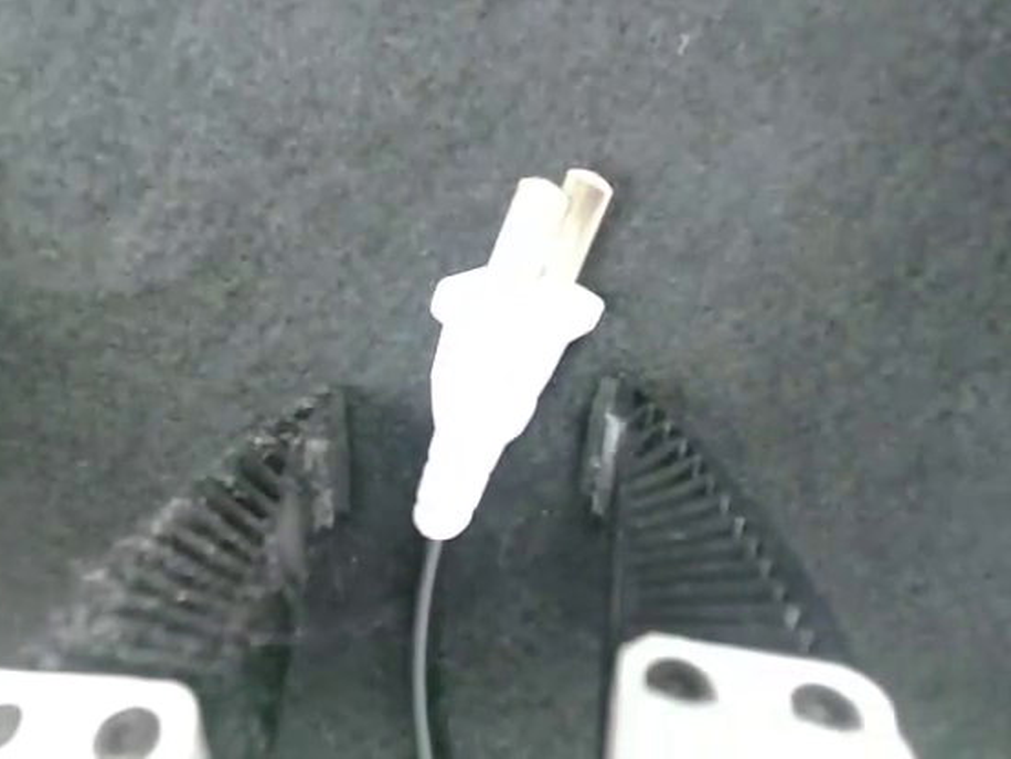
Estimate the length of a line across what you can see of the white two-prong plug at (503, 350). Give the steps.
Actual size ≈ 1.9 cm
Endpoints: (431, 303), (549, 380)
Apparent size = √((549 - 431)² + (380 - 303)²) = 141 px
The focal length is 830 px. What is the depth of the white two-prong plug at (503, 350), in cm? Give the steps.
Depth = focal length × actual size / apparent size = 830 × 1.9 / 141 = 11.2 cm
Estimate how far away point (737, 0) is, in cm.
10.5
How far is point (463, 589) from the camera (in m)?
0.130
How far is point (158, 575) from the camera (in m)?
0.088
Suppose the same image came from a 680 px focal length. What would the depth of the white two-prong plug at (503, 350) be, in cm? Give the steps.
Depth = focal length × actual size / apparent size = 680 × 1.9 / 141 = 9.2 cm
